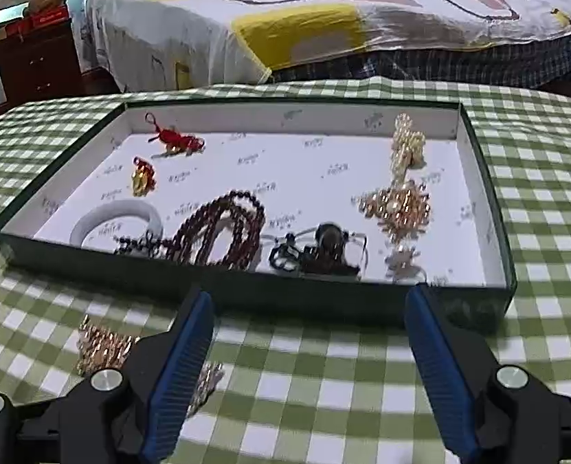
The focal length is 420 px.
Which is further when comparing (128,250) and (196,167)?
(196,167)

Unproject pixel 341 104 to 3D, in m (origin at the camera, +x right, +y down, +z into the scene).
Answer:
(0.049, -0.112, 0.357)

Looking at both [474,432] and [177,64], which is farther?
[177,64]

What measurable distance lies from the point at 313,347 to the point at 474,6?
96.8 centimetres

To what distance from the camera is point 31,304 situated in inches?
9.43

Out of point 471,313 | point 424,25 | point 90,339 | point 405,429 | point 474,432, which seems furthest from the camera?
point 424,25

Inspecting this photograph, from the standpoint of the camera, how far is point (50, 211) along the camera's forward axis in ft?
1.026

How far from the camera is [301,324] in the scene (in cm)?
21.9

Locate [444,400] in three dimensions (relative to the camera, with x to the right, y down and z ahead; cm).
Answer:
(3.4, 3.7, 8.1)

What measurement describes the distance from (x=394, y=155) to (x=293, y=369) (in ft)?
0.643

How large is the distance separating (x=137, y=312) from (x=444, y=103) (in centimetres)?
29.0

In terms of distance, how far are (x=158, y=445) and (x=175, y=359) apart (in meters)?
0.022

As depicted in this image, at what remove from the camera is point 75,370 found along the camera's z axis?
0.201 m

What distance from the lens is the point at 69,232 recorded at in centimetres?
29.6

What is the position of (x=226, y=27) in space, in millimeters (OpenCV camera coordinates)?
(-88, -289, 548)

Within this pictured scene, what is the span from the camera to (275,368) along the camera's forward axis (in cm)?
19.9

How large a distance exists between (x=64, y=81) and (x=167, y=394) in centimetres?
234.4

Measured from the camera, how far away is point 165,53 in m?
0.802

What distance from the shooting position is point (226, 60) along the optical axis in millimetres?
562

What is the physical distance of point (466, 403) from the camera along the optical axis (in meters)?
0.072

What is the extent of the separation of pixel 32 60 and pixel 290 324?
2.242 meters

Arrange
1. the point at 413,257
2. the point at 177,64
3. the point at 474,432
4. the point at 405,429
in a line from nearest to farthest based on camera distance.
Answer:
the point at 474,432, the point at 405,429, the point at 413,257, the point at 177,64

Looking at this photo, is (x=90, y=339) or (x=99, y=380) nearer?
(x=99, y=380)
